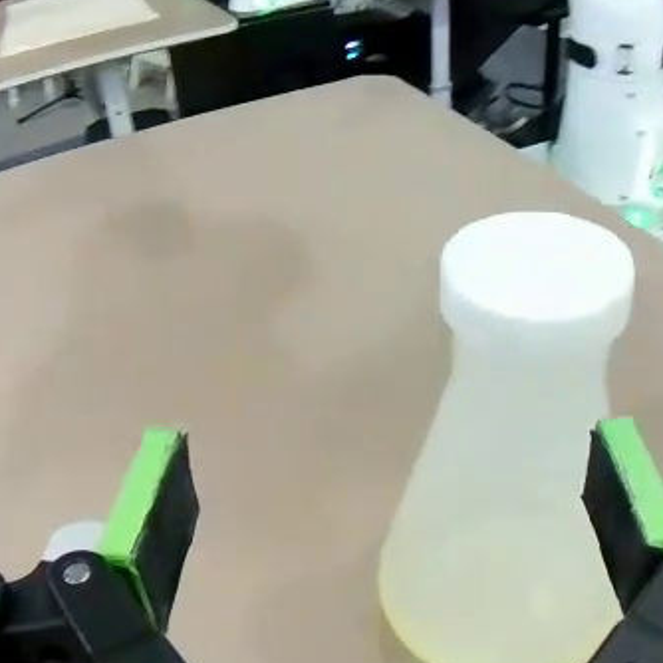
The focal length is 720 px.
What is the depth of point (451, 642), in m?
0.236
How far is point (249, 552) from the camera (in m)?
0.298
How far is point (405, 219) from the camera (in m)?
0.543
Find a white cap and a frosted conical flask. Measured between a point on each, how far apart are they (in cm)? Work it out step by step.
White cap: at (542, 278), depth ≈ 18.1 cm
Frosted conical flask: at (495, 586), depth ≈ 21.3 cm
Difference in the image plane ≈ 10.2 cm
Depth difference = 21.3 - 18.1 = 3.2 cm
Straight-line distance = √(difference in the image plane² + depth difference²) = √(10.2² + 3.2²) = 10.7 cm
